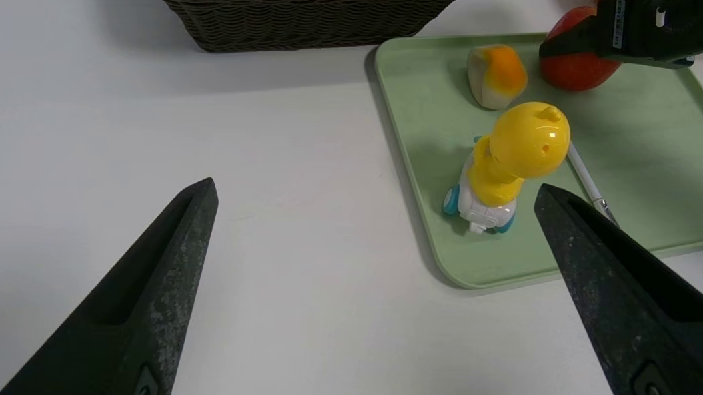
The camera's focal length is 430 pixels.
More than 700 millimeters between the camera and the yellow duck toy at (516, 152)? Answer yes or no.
no
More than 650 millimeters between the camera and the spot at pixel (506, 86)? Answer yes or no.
no
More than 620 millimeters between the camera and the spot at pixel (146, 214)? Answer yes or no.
no
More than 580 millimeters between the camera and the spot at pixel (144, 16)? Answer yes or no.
no
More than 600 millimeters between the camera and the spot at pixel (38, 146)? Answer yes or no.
no
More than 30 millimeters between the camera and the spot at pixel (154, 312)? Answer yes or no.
yes
